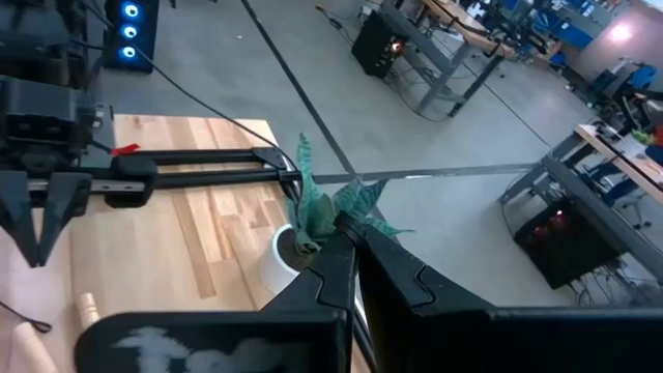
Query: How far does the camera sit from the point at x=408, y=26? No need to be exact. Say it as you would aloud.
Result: Three hundred thirty-seven centimetres
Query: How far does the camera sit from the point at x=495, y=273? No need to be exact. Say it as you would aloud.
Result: Two hundred twenty-two centimetres
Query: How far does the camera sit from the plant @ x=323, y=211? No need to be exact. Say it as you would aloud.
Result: Forty-two centimetres
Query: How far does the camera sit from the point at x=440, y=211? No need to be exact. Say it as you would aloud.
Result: Two hundred forty-one centimetres
